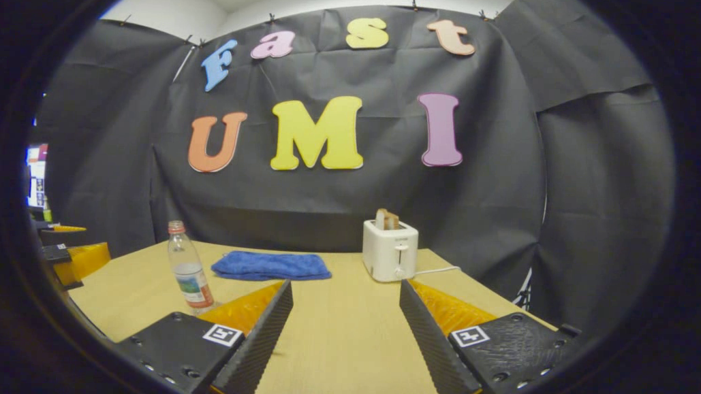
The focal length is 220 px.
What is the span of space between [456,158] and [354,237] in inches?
19.29

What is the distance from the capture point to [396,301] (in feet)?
1.501

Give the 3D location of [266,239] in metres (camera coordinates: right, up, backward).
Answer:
(-0.329, -0.192, -0.803)

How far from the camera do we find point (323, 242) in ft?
2.645

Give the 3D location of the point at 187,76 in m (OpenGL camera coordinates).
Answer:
(-0.922, 0.753, -0.779)

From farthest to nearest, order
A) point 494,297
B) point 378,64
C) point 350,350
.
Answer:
1. point 378,64
2. point 494,297
3. point 350,350

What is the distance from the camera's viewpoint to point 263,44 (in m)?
0.787

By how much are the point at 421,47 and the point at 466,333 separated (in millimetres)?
1050

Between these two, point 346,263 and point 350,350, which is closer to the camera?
point 350,350

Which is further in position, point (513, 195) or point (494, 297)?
point (513, 195)

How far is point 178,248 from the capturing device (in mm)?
279

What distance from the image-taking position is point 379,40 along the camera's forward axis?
2.429ft

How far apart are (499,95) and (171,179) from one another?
1470 millimetres

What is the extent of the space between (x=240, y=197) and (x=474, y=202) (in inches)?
34.82

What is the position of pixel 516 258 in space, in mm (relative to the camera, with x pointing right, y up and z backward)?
(621, -275, -617)

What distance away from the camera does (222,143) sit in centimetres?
80.0

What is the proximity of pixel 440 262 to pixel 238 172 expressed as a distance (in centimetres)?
85.0

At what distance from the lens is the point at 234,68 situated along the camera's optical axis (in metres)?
0.798

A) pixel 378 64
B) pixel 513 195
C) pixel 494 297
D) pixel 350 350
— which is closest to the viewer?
pixel 350 350

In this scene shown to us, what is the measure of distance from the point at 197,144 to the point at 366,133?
30.17 inches

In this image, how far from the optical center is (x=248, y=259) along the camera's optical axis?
2.009ft

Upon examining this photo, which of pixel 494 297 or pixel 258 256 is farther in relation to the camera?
pixel 258 256

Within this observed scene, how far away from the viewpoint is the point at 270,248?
809 millimetres
